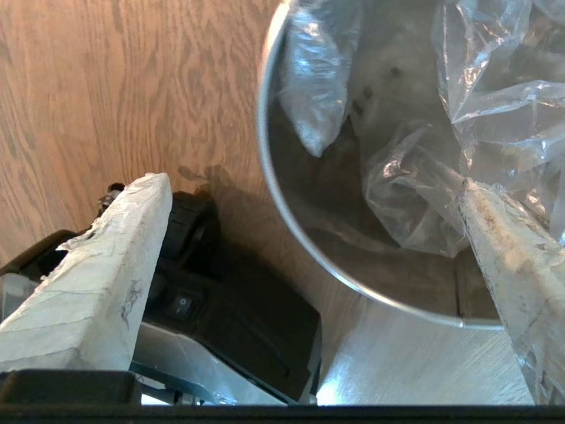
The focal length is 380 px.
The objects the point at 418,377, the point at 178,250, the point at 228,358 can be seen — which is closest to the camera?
the point at 228,358

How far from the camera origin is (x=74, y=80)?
1.840 feet

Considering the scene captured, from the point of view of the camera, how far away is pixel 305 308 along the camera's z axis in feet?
2.03

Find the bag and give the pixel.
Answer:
(502, 112)

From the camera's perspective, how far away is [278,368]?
1.482 feet

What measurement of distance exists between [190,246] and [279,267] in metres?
0.19

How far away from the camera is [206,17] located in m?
0.45

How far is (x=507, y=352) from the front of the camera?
620mm

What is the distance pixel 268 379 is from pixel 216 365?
2.59 inches

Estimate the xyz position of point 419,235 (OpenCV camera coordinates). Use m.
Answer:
(0.084, 0.014, 0.233)

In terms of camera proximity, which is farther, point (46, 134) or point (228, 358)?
point (46, 134)

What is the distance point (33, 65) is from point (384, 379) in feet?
2.70

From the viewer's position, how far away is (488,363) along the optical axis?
25.45 inches

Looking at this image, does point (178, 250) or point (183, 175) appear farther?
point (183, 175)

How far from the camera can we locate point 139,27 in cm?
48.4

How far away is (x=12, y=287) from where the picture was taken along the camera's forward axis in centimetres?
43.5

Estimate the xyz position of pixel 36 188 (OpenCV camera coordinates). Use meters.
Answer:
(-0.475, -0.045, 0.733)

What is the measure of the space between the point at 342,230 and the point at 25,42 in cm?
57.3
